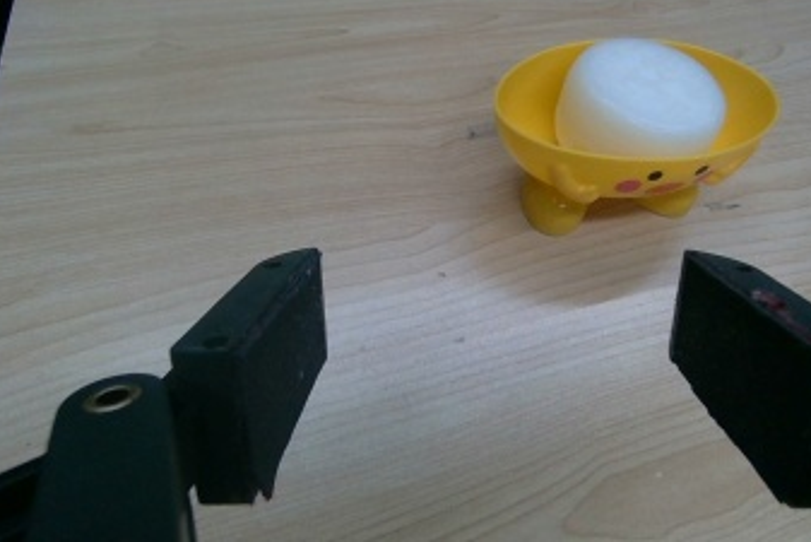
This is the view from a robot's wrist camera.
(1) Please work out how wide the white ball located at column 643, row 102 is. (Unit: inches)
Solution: approx. 2.5 in
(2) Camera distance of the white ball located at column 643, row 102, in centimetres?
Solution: approx. 20.1 cm
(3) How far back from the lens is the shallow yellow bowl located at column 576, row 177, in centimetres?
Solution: approx. 20.2 cm
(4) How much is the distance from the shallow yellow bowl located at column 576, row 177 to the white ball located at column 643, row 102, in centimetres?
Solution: approx. 3.9 cm
